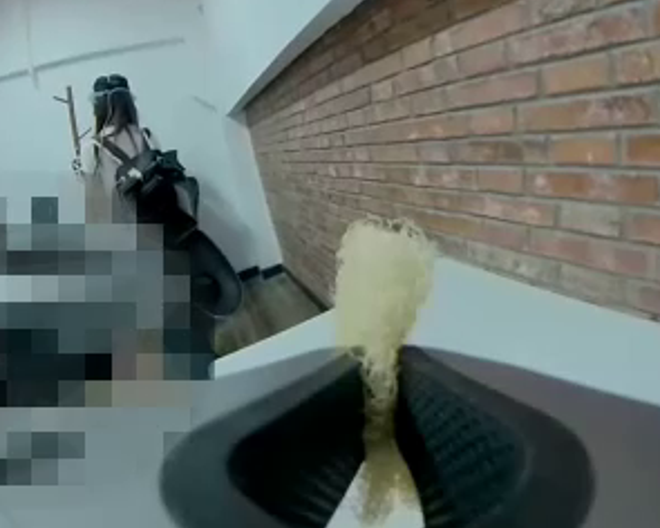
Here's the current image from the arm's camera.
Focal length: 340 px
**Question:** What is the Euclidean distance between the spot at (271,61) and the spot at (643,289), in millimetres?
**Answer:** Close to 1278 millimetres.

**Question:** Who is nearer to the camera, the spot at (394,482) or the spot at (168,45)?
**Answer:** Going with the spot at (394,482).

**Question:** which one closer to camera, the spot at (403,25) or the spot at (643,289)?
**Answer:** The closer one is the spot at (643,289).

**Question:** Looking at this photo, is the spot at (249,227) or the spot at (271,61) farther from where the picture was taken?
**Answer:** The spot at (249,227) is more distant.

**Question:** For this image, is the spot at (267,198) less than 4800 millimetres away from the camera?
**Answer:** yes

